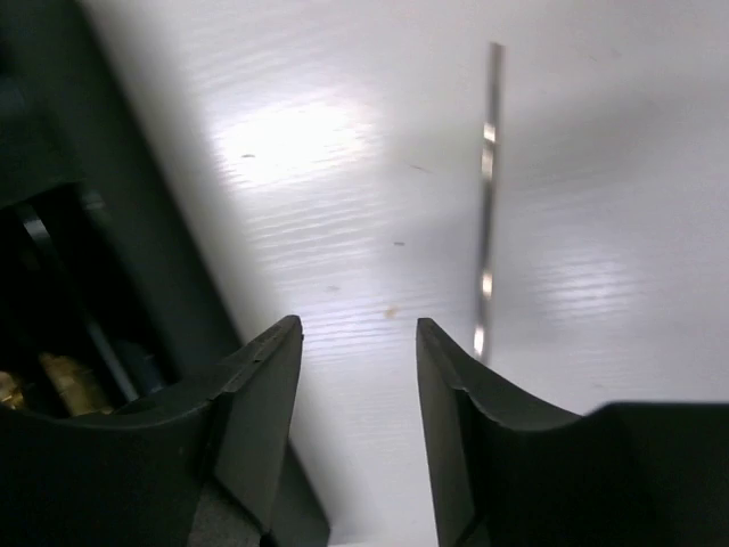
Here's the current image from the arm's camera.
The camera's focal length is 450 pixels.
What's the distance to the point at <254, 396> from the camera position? 9.2 cm
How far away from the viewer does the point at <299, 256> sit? 22.1 cm
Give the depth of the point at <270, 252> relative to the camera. 22.2 cm
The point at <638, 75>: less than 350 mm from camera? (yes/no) Yes
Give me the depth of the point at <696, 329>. 20.5 cm
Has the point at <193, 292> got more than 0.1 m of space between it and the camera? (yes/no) Yes
